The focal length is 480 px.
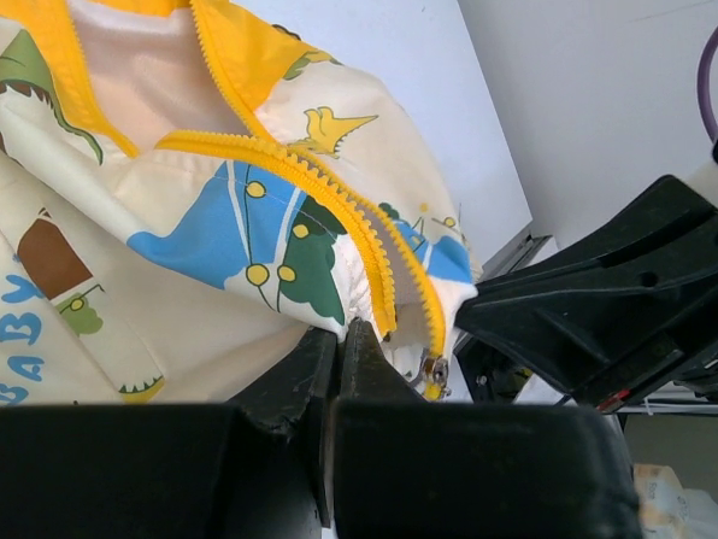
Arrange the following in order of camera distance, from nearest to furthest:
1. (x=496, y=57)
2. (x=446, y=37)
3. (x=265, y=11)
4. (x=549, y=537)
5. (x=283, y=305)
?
(x=549, y=537), (x=283, y=305), (x=265, y=11), (x=446, y=37), (x=496, y=57)

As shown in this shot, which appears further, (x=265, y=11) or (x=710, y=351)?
(x=265, y=11)

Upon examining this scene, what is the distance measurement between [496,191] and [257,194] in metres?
0.57

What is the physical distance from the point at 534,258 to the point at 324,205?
0.63m

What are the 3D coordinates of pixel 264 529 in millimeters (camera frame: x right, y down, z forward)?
(-11, 31, 56)

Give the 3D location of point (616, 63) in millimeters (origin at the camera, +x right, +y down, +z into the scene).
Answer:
(355, -284, 646)

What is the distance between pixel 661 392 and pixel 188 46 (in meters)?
0.80

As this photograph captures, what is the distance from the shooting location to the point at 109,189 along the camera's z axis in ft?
0.56

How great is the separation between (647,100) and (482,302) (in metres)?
0.61

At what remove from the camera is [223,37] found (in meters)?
0.30

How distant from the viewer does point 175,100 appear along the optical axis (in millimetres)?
308

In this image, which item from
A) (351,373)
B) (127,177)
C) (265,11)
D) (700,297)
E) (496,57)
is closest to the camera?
(351,373)

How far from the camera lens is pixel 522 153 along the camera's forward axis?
0.77m

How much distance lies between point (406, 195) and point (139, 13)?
21.0 centimetres

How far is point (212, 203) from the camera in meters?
0.16

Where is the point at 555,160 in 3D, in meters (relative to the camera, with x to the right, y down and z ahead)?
(0.310, -0.171, 0.740)

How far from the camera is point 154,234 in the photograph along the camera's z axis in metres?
0.16

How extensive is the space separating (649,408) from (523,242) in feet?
1.11

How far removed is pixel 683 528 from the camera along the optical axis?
30.24 inches

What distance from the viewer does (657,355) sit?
0.677 ft

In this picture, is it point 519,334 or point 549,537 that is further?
point 519,334

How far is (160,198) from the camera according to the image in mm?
164
